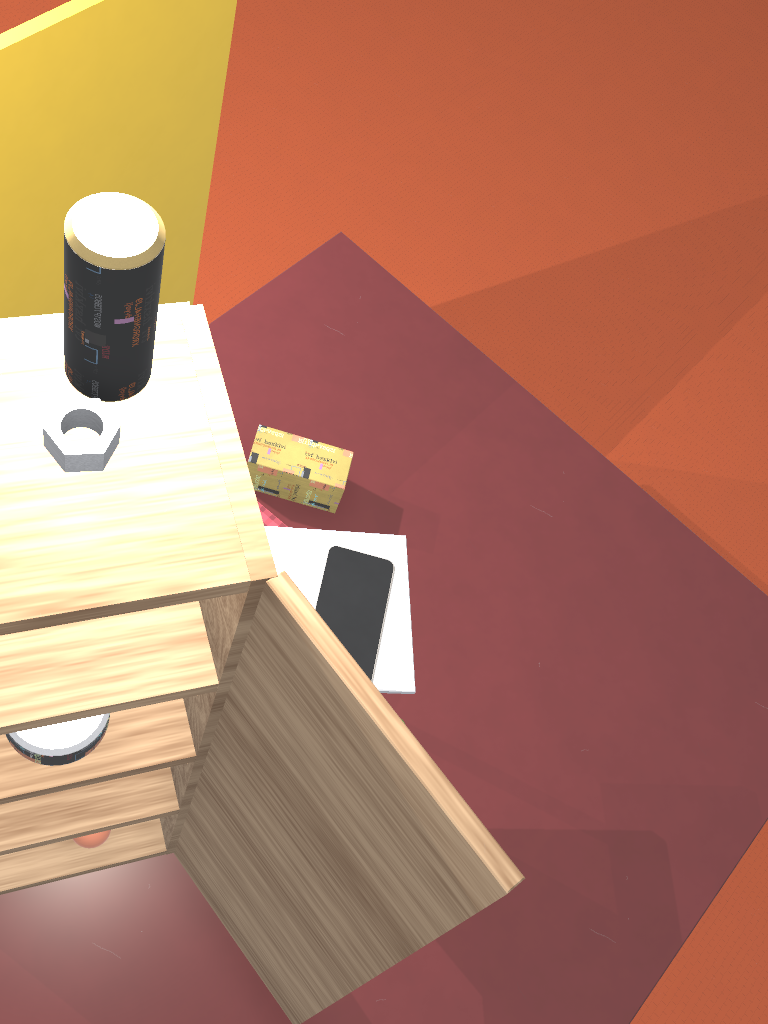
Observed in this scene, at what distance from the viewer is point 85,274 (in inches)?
24.64

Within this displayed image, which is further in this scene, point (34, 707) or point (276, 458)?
point (276, 458)

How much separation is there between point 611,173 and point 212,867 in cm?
247.7

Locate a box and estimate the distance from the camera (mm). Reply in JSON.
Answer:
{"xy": [298, 468], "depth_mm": 1493}

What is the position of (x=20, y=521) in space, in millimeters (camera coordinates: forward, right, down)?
(678, -209, 5)

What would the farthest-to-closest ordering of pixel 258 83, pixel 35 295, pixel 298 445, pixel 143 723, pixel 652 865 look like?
pixel 258 83 → pixel 35 295 → pixel 298 445 → pixel 652 865 → pixel 143 723

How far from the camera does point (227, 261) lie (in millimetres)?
2714

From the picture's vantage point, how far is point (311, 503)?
60.56 inches

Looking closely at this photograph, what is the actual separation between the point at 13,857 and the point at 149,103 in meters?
1.032

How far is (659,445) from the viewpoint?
2.748 m

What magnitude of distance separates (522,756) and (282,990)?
41.4cm

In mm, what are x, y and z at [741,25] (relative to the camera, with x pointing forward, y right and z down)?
(3618, 1097, -1493)

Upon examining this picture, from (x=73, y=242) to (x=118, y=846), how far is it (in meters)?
0.832

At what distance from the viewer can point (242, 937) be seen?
122.4cm

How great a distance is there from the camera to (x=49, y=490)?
691 millimetres

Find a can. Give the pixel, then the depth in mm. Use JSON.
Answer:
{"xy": [111, 294], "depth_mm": 635}

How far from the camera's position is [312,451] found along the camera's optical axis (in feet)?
4.952

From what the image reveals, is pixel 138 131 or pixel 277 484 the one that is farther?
pixel 138 131

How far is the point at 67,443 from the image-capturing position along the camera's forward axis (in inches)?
26.99
